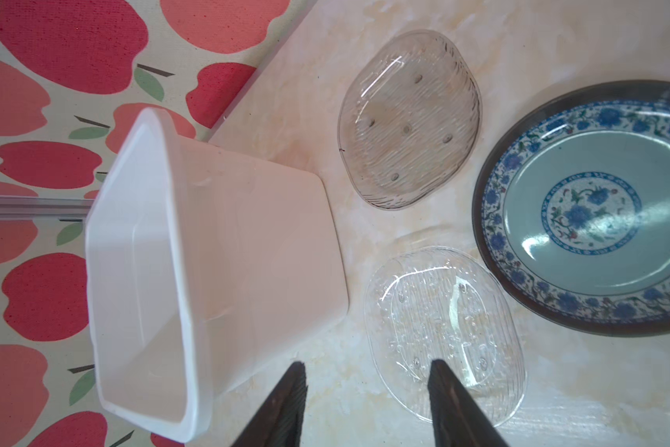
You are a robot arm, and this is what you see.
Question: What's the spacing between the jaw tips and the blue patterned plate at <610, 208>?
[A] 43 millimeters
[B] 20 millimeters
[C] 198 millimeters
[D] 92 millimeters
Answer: C

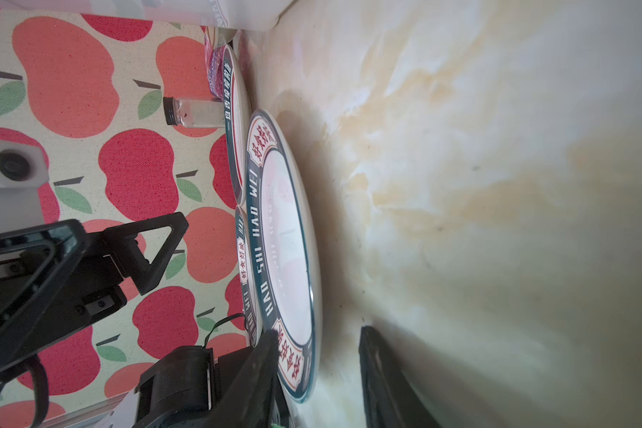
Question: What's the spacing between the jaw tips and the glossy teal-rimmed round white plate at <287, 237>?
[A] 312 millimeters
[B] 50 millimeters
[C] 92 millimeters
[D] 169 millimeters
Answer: C

